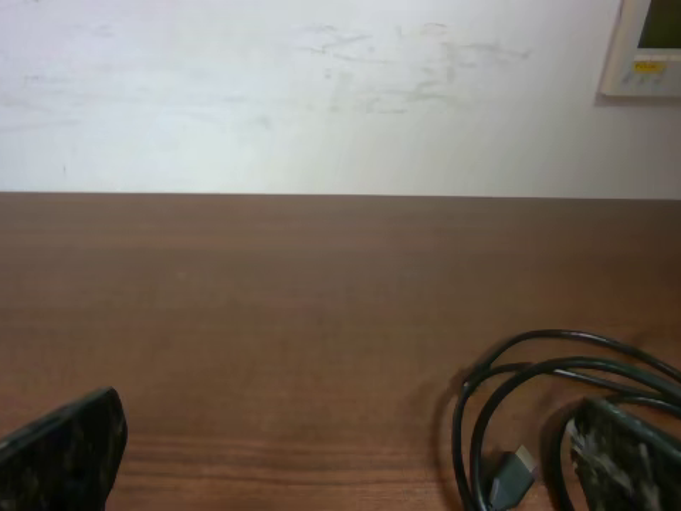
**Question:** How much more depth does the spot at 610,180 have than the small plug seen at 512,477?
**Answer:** Approx. 36.7 cm.

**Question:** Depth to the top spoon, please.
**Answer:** Top spoon not visible.

